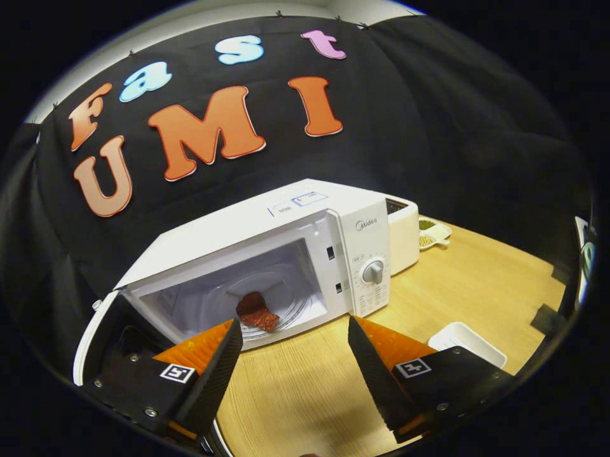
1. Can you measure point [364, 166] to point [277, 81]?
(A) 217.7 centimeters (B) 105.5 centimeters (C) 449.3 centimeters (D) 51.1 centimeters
D
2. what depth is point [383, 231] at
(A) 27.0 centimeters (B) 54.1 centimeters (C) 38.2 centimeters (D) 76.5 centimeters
A
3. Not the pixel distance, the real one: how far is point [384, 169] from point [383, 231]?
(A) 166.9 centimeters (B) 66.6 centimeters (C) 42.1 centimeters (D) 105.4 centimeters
B
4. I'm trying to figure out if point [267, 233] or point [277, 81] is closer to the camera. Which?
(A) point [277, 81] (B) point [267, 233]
B
